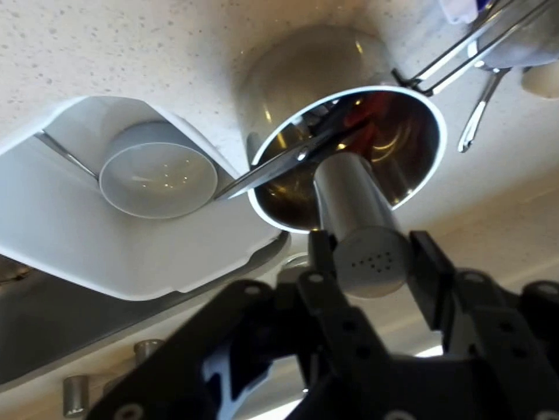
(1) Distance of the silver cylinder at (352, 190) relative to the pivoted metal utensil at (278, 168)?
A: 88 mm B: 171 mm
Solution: B
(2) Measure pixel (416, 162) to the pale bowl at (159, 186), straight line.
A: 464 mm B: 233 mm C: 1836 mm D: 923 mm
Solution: A
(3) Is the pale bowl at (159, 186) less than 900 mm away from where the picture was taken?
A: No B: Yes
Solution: B
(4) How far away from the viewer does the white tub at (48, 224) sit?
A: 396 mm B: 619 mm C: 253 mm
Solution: B
